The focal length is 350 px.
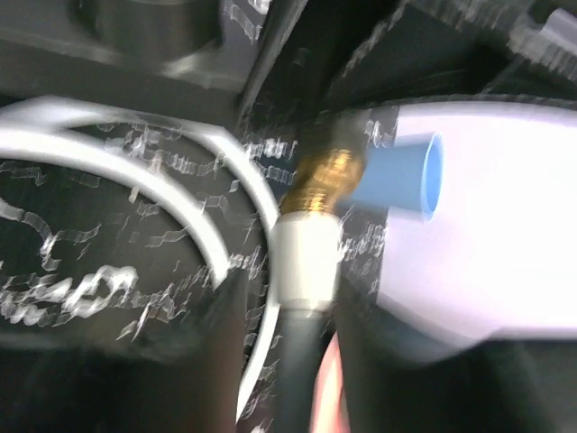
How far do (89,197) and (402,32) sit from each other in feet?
0.625

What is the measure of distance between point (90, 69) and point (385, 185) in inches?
11.72

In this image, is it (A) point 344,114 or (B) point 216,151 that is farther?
(B) point 216,151

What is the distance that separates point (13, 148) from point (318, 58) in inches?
5.85

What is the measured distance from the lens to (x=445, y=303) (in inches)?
23.47

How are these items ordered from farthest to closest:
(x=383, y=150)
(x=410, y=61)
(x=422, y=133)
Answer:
(x=422, y=133) > (x=383, y=150) > (x=410, y=61)

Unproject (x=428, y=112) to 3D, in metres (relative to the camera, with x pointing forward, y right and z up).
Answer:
(0.627, 0.244, 0.193)

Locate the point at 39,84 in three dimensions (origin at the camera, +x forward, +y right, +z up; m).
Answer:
(0.130, -0.095, 0.051)

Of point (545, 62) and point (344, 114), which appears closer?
point (545, 62)

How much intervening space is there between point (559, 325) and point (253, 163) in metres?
0.508

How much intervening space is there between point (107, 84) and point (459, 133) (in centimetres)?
59.4

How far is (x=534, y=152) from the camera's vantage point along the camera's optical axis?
537mm

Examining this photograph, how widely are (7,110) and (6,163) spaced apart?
0.084 feet

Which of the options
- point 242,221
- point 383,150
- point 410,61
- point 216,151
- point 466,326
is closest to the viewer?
point 410,61

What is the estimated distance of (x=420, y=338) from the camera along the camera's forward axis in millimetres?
83

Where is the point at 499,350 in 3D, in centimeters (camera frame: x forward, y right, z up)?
(3.8, 2.3, -1.4)

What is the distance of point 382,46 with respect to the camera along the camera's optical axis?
98 millimetres

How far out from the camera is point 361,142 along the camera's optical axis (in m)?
0.134

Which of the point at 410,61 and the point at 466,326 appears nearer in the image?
the point at 410,61

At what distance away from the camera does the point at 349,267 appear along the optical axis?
1.747 feet

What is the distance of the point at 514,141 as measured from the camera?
553mm

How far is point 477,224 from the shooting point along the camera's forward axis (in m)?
0.576

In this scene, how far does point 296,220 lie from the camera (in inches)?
4.54
